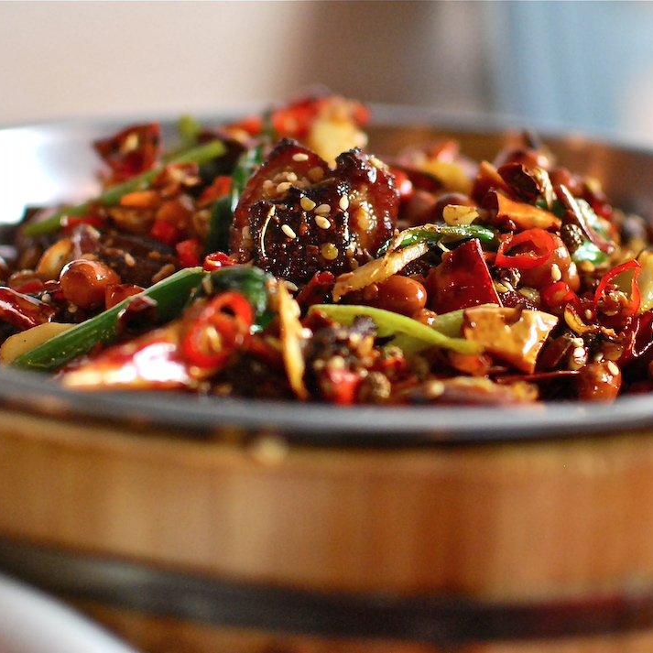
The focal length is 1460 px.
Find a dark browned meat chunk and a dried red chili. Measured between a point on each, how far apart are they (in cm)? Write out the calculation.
Dark browned meat chunk: at (314, 213), depth ≈ 34.3 cm
Dried red chili: at (7, 305), depth ≈ 34.8 cm
Gap in the image plane ≈ 7.6 cm
Depth gap = 34.8 - 34.3 = 0.5 cm
Straight-line distance = √(gap in the image plane² + depth gap²) = √(7.6² + 0.5²) = 7.6 cm
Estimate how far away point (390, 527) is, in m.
0.265
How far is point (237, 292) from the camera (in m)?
0.302
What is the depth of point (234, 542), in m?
0.269
